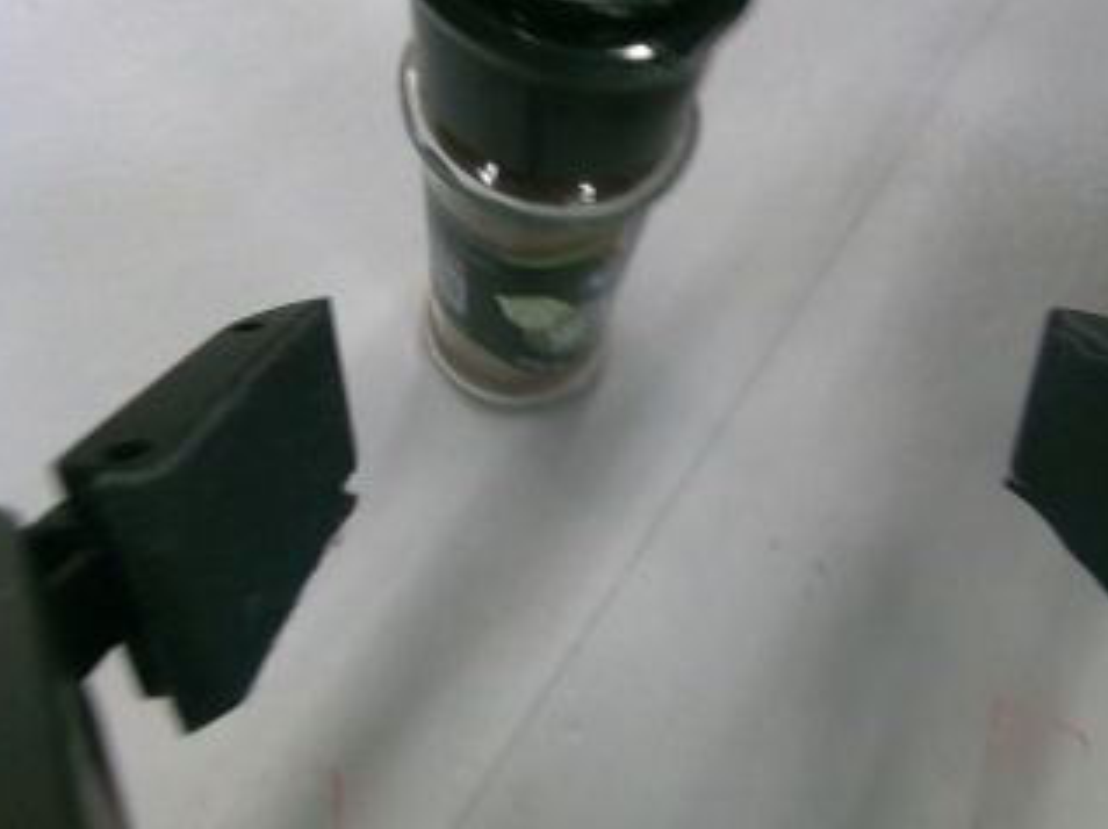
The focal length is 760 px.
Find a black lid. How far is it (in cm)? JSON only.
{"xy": [559, 71], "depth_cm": 8.0}
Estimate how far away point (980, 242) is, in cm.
21.9
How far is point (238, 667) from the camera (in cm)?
7.1
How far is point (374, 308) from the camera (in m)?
0.172
